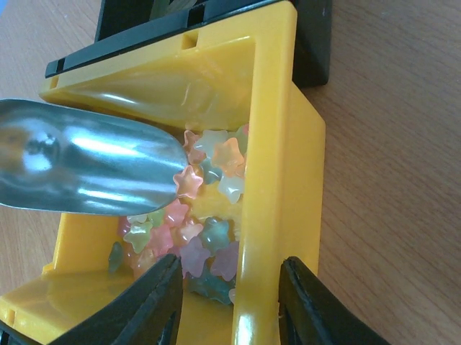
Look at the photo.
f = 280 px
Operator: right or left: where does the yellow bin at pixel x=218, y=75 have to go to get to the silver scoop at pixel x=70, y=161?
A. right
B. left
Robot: B.
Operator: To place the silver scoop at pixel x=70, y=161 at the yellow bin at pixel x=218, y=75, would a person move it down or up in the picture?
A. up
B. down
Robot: A.
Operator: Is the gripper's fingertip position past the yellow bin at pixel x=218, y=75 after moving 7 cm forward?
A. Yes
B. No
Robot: A.
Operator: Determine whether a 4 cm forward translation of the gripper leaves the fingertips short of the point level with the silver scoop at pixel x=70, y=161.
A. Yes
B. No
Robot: A.
